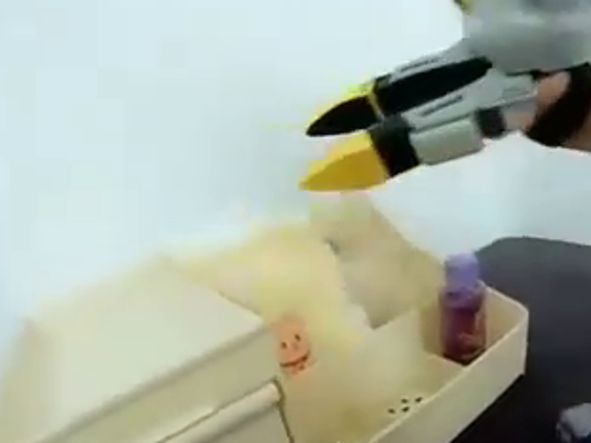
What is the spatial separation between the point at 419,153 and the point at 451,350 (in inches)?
6.64

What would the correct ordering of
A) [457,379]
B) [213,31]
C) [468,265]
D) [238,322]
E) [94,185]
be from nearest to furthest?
[238,322] → [457,379] → [468,265] → [94,185] → [213,31]

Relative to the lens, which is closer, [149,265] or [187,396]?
[187,396]

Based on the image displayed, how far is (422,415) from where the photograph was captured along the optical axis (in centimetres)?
21.2

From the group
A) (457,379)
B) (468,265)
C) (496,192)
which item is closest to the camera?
(457,379)

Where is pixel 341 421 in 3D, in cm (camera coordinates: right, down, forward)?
(2.8, 14.2, 26.3)

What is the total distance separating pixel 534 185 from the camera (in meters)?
0.61

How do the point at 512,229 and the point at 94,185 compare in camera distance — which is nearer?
the point at 94,185

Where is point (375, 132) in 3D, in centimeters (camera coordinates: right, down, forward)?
(3.9, -4.8, 20.6)

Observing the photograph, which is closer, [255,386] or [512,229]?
[255,386]

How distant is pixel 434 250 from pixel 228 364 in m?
0.47

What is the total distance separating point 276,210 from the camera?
408 mm

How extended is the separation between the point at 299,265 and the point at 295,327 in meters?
0.05

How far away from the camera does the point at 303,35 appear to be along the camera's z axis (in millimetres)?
409

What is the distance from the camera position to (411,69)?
0.24 m

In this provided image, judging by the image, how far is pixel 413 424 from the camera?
0.21 meters

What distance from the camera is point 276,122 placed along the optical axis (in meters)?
0.40

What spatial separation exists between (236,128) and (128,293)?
0.607ft

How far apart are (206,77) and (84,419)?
311mm

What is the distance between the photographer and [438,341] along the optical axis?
0.955 feet

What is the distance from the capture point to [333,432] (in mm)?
259

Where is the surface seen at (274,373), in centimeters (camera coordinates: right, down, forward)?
(-1.0, 6.1, 15.8)

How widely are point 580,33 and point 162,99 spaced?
1.030 ft
